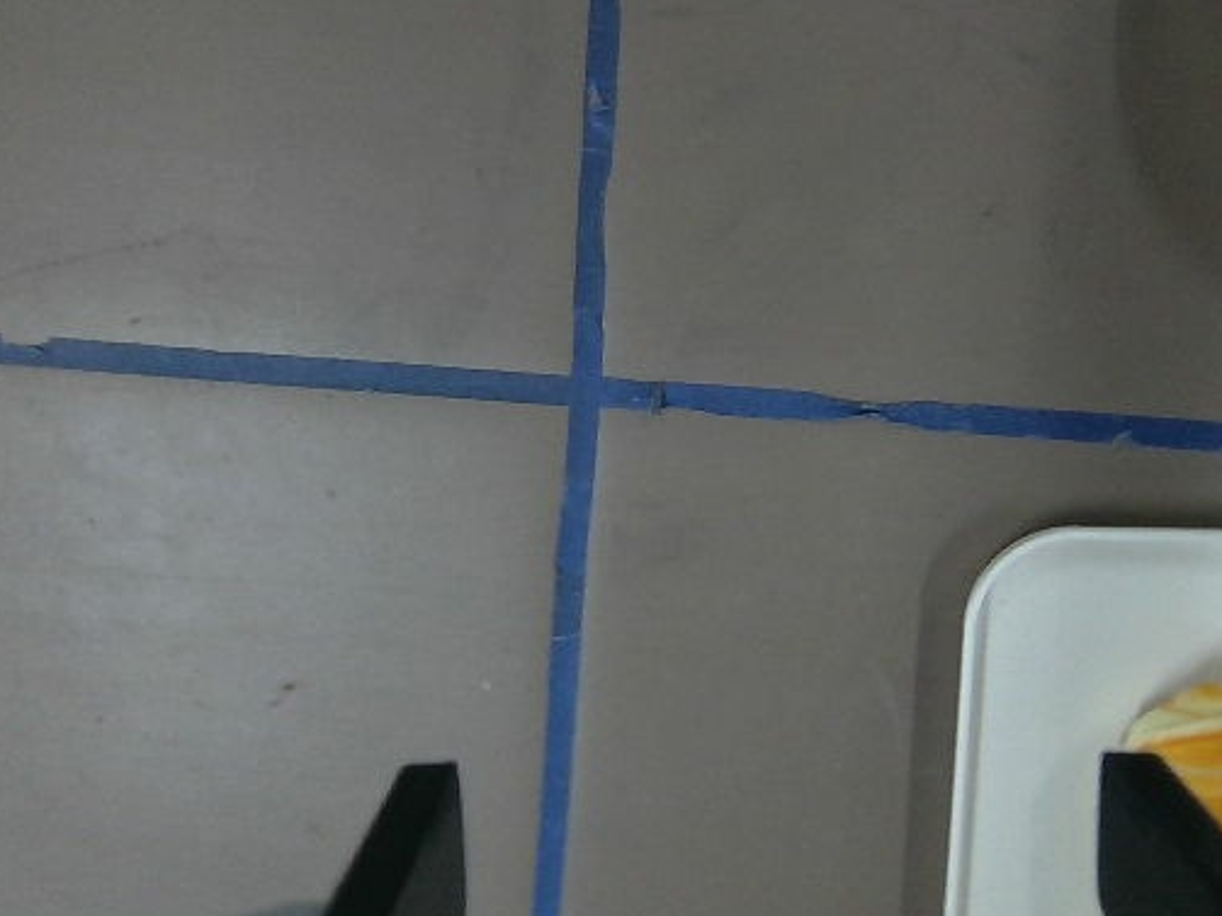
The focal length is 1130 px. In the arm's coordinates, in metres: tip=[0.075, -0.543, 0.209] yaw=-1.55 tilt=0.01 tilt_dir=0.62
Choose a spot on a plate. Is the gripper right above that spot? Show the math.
Plate: at (1092, 623)
Spot straight below the gripper: (732, 491)
Offset right in the picture: about 0.118 m
Offset up in the picture: about -0.048 m
Picture right, in the arm's axes = (cos(yaw), sin(yaw)) = (cos(-1.55), sin(-1.55)) = (0.021, -1.000)
Picture up, in the arm's axes = (-sin(yaw), cos(yaw)) = (1.000, 0.021)
Move = offset right * picture right + offset up * picture up = 0.118 * (0.021, -1.000) + (-0.048) * (1.000, 0.021) = (-0.046, -0.119) m
Goal = tip + move = (0.075, -0.543) + (-0.046, -0.119) = (0.029, -0.662) m
Length of the move = sqrt((-0.046)^2 + (-0.119)^2) = 0.128 m
Lined up (within 0.02 m)? 0.128 >= 0.02, so no
